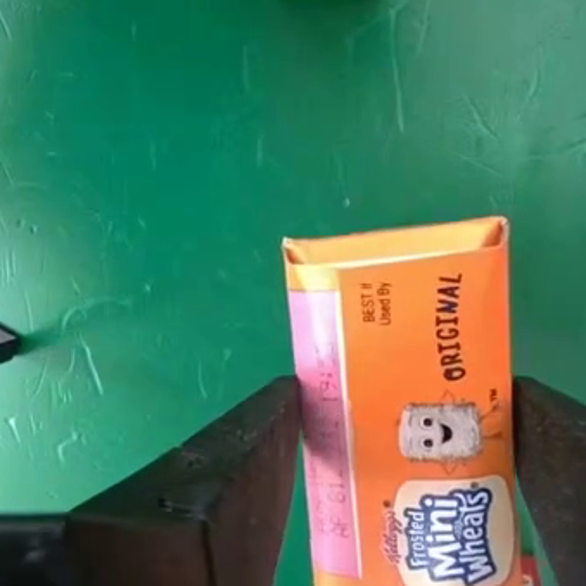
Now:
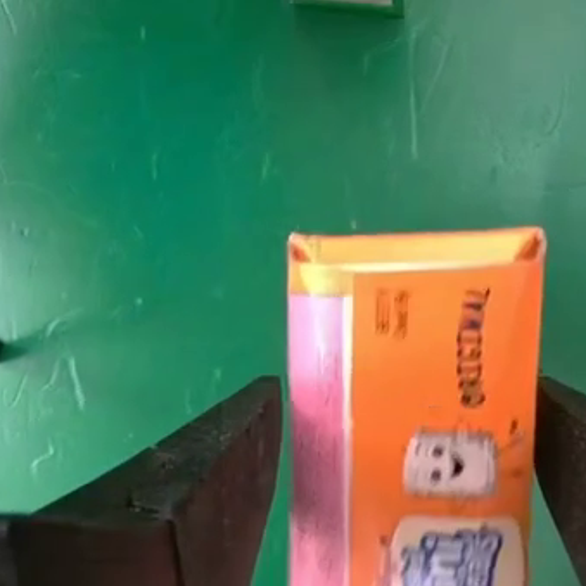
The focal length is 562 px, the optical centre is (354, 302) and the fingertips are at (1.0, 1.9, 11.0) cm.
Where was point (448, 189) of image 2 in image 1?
[435, 161]
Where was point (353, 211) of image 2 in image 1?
[346, 189]
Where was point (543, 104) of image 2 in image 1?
[520, 73]
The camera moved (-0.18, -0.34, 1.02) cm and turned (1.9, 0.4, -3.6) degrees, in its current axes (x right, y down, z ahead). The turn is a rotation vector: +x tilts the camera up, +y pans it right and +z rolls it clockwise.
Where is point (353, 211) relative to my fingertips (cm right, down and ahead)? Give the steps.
Same point in image 1: (346, 189)
Lens distortion: small
With the camera's turn undone = (346, 189) rotated by (-1.9, -0.4, 3.6) degrees = (349, 208)
Disparity in x = 349 - 353 = -4 px, too small to triangulate
Depth by eye ≈ 20.7 cm
Right of the camera = (x - centre x) × depth / focal length = (353 - 354) × 20.7 / 562 = 0.0 cm
Down from the camera = (y - centre y) × depth / focal length = (211 - 302) × 20.7 / 562 = -3.4 cm
Offset = (right, down, depth) - fingertips = (0.0, -3.4, 20.7) - (1.0, 1.9, 11.0) = (-1.0, -5.3, 9.7) cm
Between the fingers? no
